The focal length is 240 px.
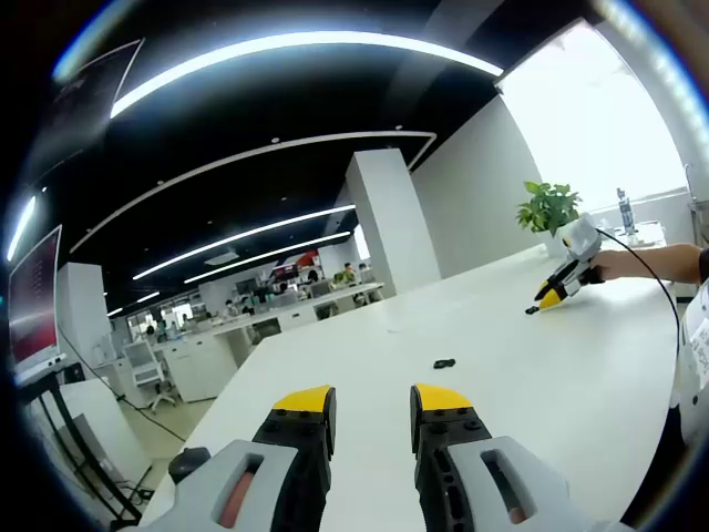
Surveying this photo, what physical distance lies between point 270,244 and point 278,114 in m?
3.134

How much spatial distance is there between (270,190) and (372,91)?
2.414m

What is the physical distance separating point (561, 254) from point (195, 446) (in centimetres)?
130.3

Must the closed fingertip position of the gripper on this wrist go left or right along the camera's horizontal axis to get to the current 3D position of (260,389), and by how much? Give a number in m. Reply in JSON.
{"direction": "left", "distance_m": 0.199}

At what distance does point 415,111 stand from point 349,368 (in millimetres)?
3226

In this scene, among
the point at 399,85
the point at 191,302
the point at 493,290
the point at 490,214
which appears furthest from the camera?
the point at 191,302

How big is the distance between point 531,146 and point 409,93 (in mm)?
1561

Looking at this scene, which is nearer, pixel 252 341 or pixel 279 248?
pixel 252 341

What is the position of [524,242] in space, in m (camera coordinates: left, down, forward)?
(-1.957, -0.445, 2.376)

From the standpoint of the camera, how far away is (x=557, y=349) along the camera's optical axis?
21.9cm

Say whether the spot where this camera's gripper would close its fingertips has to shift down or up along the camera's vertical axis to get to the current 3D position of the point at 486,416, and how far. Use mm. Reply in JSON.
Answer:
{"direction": "down", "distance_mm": 81}

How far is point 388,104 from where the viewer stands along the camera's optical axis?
229.7 cm

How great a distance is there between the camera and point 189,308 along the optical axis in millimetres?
4172

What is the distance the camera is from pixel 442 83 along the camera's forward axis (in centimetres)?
192.4

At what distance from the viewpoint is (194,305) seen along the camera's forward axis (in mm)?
4196

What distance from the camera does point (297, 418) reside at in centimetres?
7.5

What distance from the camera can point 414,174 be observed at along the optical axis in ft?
13.698

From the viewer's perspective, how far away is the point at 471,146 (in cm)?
269.3

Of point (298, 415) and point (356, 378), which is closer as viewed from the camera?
point (298, 415)

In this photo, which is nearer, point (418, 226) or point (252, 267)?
point (418, 226)

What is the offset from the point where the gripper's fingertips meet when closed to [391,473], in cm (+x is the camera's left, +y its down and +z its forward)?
(-2.4, 10.5, 1.4)

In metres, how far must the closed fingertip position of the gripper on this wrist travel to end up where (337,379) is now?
0.283

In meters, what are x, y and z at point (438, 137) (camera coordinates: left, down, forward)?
(-1.178, -2.252, 3.155)

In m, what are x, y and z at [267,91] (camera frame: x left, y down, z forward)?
(0.961, -1.851, 1.625)

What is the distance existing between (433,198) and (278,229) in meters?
3.198

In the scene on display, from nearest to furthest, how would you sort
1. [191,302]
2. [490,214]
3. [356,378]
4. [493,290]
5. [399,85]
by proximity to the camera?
[356,378] → [493,290] → [399,85] → [490,214] → [191,302]

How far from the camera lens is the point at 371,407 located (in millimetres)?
260
